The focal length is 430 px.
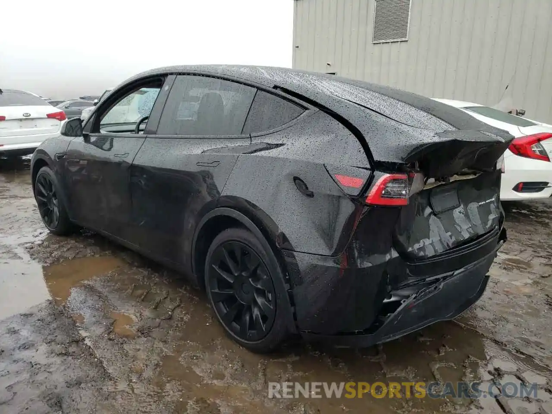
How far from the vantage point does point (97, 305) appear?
305 cm

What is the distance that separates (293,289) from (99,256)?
8.17ft

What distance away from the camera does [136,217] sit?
3135mm

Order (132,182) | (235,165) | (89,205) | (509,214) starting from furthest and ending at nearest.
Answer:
1. (509,214)
2. (89,205)
3. (132,182)
4. (235,165)

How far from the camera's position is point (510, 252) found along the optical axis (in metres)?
4.14

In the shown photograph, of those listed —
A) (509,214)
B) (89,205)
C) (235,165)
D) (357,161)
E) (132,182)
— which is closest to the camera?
(357,161)

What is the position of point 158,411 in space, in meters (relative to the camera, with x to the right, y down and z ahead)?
(-0.56, 0.98, 2.06)

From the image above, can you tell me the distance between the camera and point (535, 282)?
11.4 feet

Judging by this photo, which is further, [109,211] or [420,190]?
[109,211]

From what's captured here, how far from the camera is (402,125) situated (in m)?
2.02

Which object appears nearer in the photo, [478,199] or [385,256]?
[385,256]

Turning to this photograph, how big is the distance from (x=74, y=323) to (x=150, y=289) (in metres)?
0.62

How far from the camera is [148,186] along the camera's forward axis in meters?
2.95

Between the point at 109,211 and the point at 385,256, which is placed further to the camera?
the point at 109,211

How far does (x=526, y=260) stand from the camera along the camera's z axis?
12.9 ft

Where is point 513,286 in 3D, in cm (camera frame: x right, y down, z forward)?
(187, 63, 339)

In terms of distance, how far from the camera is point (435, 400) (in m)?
2.14

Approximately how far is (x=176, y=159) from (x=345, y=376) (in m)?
1.63

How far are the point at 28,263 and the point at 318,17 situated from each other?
27.4 feet

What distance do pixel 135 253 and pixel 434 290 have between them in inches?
110

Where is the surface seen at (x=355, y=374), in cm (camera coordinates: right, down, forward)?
(43, 91, 232)

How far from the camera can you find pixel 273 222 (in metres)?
2.13

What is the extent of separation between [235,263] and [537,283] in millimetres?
2552
